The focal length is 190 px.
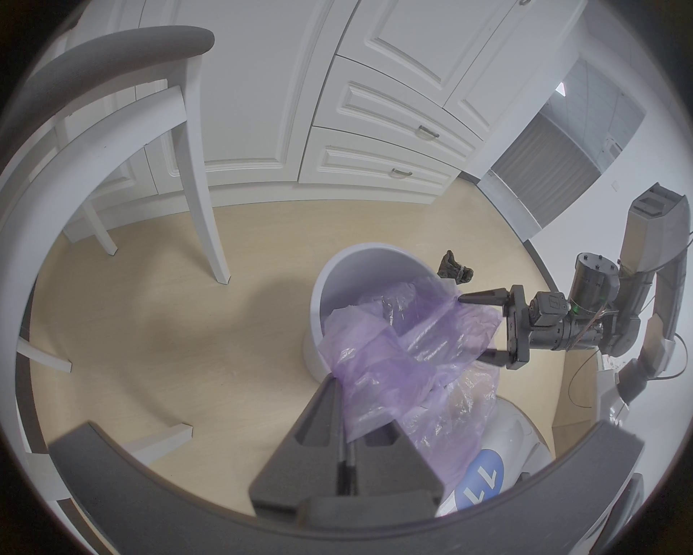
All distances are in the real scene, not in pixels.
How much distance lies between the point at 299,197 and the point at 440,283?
0.535 m

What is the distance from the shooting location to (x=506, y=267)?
41.42 inches

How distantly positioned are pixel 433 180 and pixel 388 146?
374 millimetres

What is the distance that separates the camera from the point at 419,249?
2.369ft

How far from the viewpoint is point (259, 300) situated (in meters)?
0.405

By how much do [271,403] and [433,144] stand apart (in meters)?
0.925

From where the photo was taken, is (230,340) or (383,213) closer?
(230,340)

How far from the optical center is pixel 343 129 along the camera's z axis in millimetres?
426

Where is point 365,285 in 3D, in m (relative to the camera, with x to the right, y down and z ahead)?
(0.036, 0.013, 0.342)

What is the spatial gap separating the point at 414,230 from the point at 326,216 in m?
0.395

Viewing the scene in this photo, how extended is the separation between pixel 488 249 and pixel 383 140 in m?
1.016

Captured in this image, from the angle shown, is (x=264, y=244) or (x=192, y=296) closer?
(x=192, y=296)

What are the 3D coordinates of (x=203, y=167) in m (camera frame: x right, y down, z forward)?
(-0.181, -0.140, 0.179)

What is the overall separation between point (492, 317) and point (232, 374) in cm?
45.3

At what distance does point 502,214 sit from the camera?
1.822 metres

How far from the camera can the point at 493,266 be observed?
94.9 centimetres

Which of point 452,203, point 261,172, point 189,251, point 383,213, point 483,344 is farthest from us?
point 452,203

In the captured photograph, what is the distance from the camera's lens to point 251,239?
475 mm

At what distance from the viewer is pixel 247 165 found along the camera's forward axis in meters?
0.412

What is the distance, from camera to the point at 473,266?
32.94 inches

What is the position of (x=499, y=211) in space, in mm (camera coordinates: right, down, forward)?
(1885, -826, 1823)

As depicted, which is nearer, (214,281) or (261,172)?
(214,281)

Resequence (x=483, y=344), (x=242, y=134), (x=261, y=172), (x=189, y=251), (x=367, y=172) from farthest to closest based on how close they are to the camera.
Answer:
(x=367, y=172)
(x=261, y=172)
(x=189, y=251)
(x=242, y=134)
(x=483, y=344)
